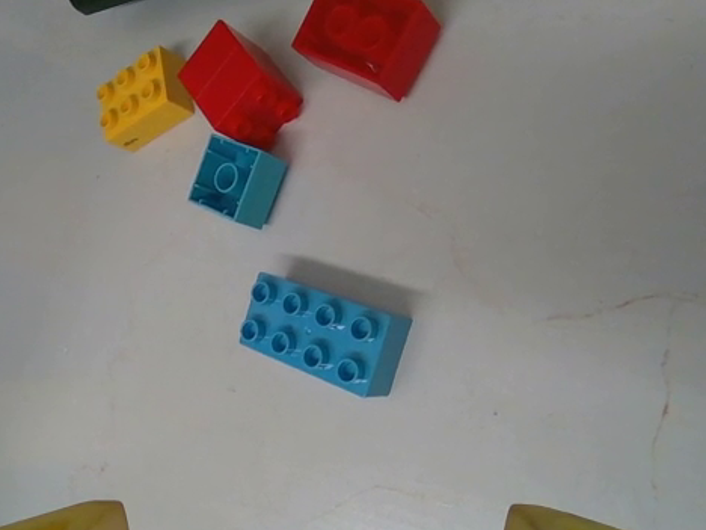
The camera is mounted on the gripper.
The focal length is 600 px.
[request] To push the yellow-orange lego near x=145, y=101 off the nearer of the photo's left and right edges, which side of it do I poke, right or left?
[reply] Right.
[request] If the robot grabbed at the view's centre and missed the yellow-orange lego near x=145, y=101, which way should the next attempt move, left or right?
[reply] Left.
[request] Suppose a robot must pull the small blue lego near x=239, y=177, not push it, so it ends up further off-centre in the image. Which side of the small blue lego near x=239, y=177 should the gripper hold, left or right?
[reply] Left.
